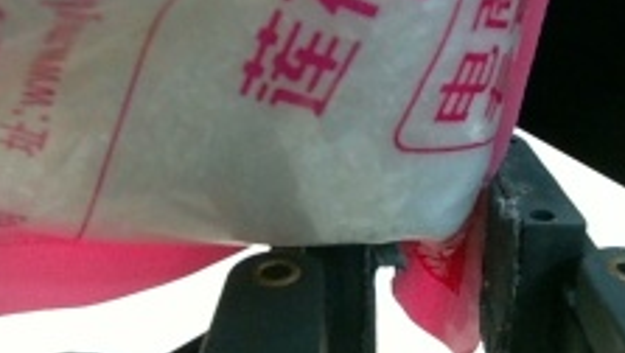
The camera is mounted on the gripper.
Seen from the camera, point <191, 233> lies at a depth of 3.0 in.
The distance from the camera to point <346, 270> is 3.2 in.
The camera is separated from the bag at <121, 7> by 2.3 in.
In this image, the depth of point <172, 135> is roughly 2.6 in.
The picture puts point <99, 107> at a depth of 2.5 in.
